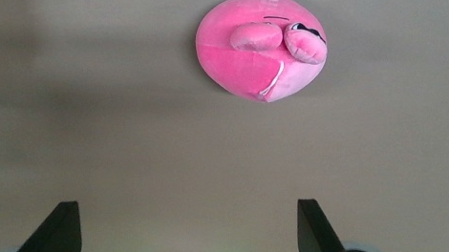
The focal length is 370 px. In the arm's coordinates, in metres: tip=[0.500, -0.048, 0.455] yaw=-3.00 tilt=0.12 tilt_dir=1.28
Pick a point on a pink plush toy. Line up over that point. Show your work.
Pink plush toy: at (261, 43)
Where the gripper would land: (215, 60)
Offset right in the picture ≈ 0.055 m
Offset up in the picture ≈ 0.035 m
Picture right, in the arm's axes = (cos(yaw), sin(yaw)) = (cos(-3.00), sin(-3.00)) = (-0.990, -0.141)
Picture up, in the arm's axes = (-sin(yaw), cos(yaw)) = (0.141, -0.990)
Move = offset right * picture right + offset up * picture up = 0.055 * (-0.990, -0.141) + 0.035 * (0.141, -0.990) = (-0.050, -0.042) m
Goal = tip + move = (0.500, -0.048) + (-0.050, -0.042) = (0.450, -0.090) m
Length of the move = sqrt((-0.050)^2 + (-0.042)^2) = 0.065 m
Already lined up (within 0.02 m)? 0.065 >= 0.02, so no
